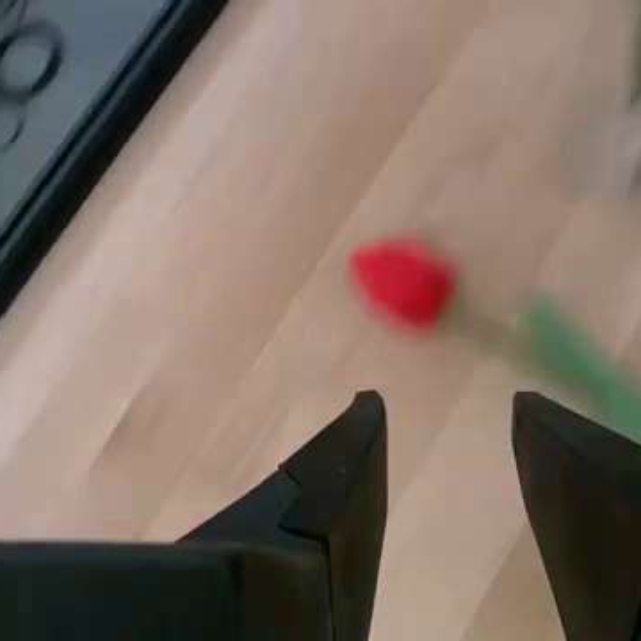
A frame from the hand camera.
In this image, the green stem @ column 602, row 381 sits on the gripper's right.
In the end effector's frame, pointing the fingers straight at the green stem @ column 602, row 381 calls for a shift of 7 centimetres to the right and 4 centimetres down.
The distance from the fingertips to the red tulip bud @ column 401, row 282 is 16 centimetres.
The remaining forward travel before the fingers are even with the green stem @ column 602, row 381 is 11 centimetres.
